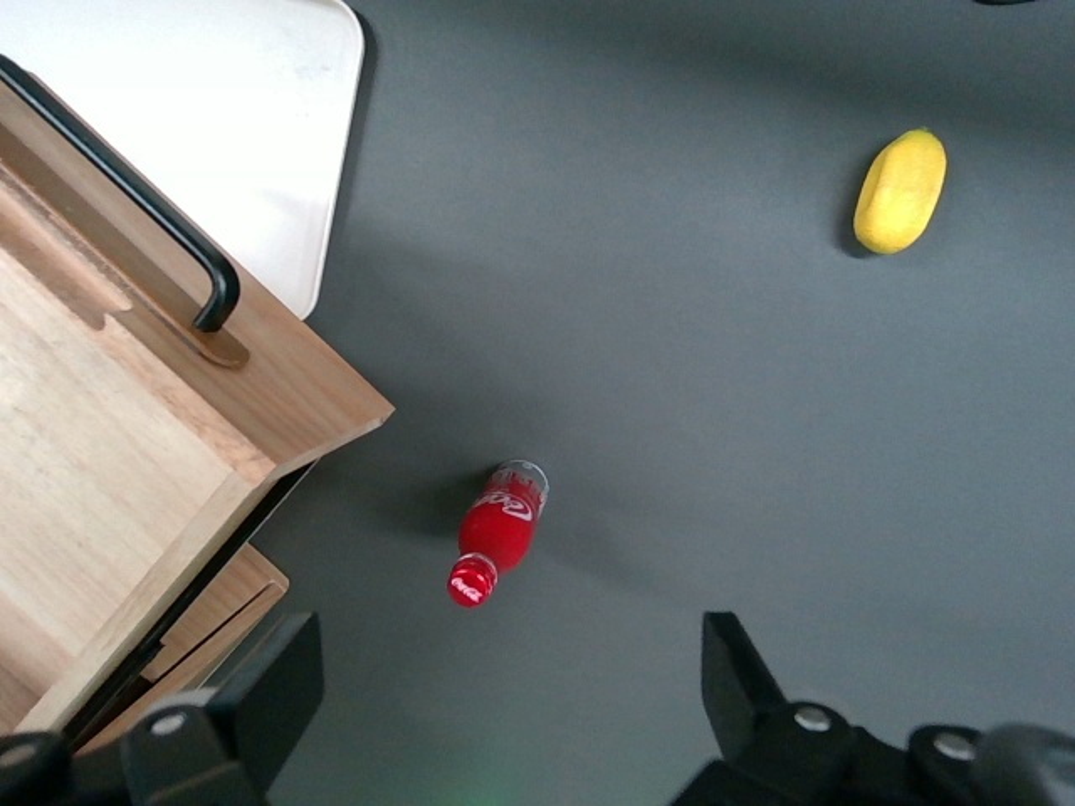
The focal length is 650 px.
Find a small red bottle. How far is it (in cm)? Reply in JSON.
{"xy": [498, 528], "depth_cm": 45.9}
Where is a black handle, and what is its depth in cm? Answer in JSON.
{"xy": [39, 99], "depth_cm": 28.7}
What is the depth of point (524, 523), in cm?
48.2
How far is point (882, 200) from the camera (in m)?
0.467
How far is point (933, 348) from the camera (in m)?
0.530
